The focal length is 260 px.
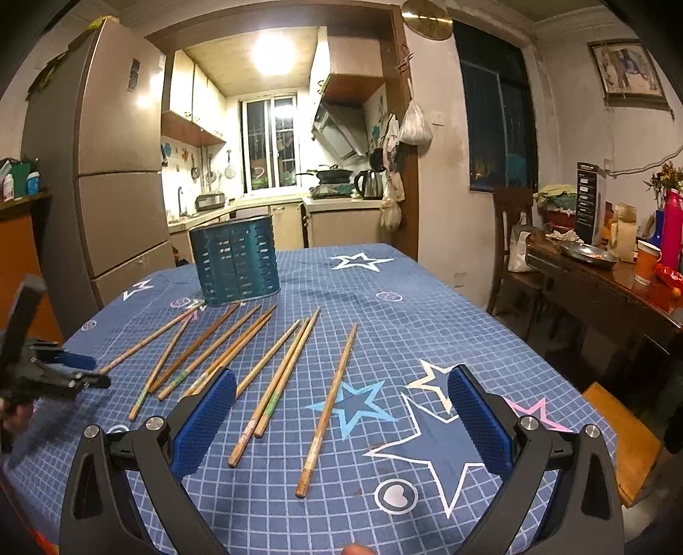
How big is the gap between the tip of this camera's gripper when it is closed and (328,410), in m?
0.100

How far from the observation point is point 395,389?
0.751 ft

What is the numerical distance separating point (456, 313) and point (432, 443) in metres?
0.224

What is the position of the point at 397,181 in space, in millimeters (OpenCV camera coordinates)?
(317, -608, 1351)

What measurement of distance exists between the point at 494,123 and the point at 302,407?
1.950 meters

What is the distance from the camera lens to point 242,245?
409 mm

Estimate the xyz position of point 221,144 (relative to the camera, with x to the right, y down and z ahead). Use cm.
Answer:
(-153.1, -188.3, 275.7)

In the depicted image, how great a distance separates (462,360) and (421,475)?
14.5 centimetres

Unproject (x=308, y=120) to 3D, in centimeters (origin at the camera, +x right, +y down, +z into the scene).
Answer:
(-42.2, -223.8, 291.2)

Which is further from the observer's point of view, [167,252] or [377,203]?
[377,203]

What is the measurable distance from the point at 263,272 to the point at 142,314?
0.264 metres

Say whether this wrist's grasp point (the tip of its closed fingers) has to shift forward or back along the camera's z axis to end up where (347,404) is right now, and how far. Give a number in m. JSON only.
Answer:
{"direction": "forward", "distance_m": 0.087}

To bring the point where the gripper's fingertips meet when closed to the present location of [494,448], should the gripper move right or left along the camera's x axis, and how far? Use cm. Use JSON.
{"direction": "right", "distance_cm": 4.8}

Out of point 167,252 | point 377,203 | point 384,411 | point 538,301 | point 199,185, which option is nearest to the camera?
point 384,411

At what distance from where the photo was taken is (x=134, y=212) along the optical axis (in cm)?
77.4

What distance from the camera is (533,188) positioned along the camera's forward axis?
155.2 cm

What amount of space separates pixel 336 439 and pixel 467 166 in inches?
62.42

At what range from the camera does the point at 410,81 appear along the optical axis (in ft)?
3.439

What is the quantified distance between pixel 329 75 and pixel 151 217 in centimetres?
131.7

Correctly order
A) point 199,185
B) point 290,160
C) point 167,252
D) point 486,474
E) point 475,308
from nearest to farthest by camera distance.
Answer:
point 486,474 < point 475,308 < point 167,252 < point 199,185 < point 290,160

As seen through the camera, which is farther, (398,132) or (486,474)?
(398,132)

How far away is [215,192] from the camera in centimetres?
271.2

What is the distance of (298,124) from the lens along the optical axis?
2.964 meters

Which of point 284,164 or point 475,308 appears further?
point 284,164

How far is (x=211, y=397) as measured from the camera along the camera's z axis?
0.278 feet

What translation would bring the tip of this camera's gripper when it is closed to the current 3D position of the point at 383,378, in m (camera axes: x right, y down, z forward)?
(0.041, 0.049, 0.114)

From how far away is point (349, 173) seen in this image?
6.716 feet
